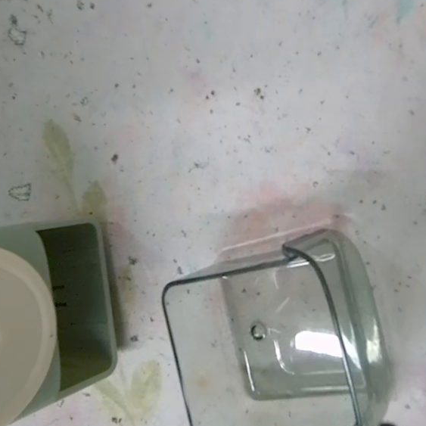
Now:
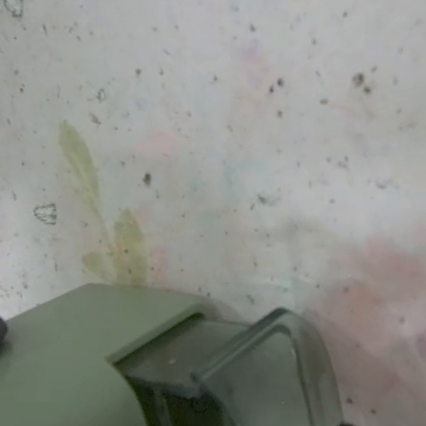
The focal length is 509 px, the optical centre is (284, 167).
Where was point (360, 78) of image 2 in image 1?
[258, 90]
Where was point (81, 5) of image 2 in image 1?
[76, 40]
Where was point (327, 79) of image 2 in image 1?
[240, 91]
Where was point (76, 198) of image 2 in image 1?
[52, 177]
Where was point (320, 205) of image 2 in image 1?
[232, 165]
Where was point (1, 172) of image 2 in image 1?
out of view
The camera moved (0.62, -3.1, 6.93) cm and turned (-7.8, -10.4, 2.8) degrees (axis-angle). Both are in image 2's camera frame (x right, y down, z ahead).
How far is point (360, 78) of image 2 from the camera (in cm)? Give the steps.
Same point in image 1: (258, 90)
Lens distortion: small, but non-square pixels can throw off triangulation
Depth by eye ≈ 9.1 cm
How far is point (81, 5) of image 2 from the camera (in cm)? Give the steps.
Same point in image 1: (76, 40)
Lens distortion: small, but non-square pixels can throw off triangulation
Depth by eye ≈ 13.5 cm
